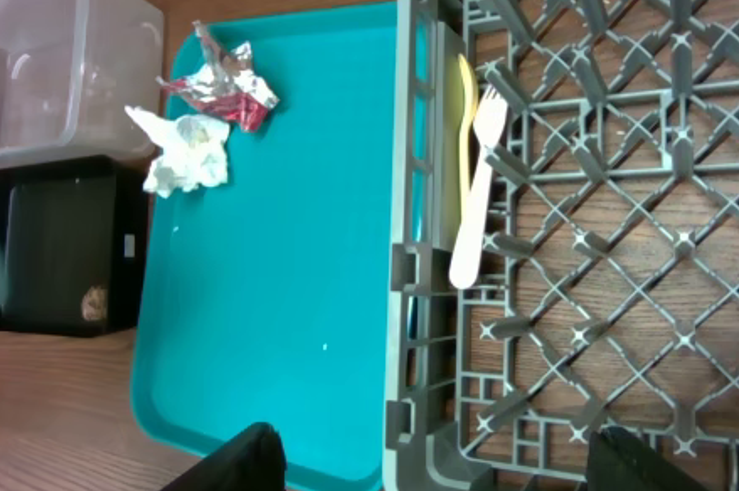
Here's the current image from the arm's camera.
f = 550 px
**The large grey plastic dishwasher rack at (687,142): how far in front of the fingers, along the direction the hand points?**
213 mm.

**What would it take, sideways and vertically, for the arm to point at the large grey plastic dishwasher rack at (687,142)?**
Right 131 mm; up 7 mm.

